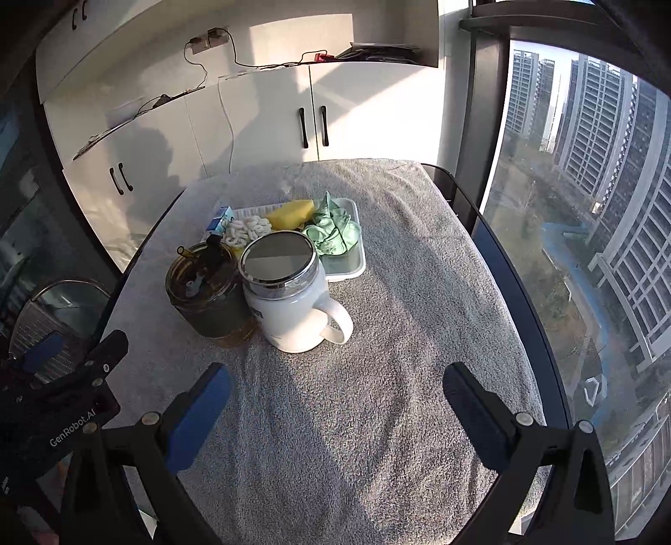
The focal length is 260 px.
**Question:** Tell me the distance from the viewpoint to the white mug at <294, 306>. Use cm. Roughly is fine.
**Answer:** Approximately 23 centimetres.

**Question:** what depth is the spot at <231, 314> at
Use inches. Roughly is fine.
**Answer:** Approximately 10 inches.

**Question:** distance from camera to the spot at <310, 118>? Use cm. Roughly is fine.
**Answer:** Approximately 61 centimetres.

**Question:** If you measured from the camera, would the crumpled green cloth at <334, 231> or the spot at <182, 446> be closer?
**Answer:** The spot at <182, 446>.

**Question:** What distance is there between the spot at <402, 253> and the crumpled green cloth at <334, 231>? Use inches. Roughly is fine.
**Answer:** Approximately 5 inches.

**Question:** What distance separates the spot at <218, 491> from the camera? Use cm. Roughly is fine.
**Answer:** Approximately 19 centimetres.

